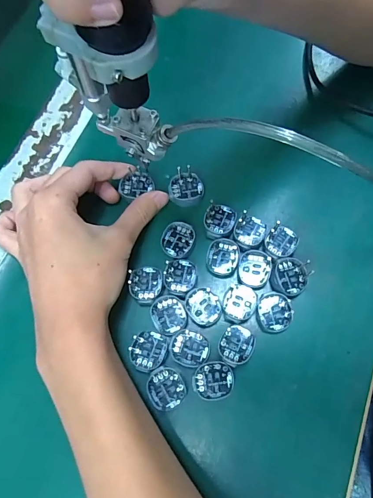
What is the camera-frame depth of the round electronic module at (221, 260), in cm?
27.3
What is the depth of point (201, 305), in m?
0.258
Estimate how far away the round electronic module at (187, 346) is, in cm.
24.9
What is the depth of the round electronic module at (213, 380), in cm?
24.2
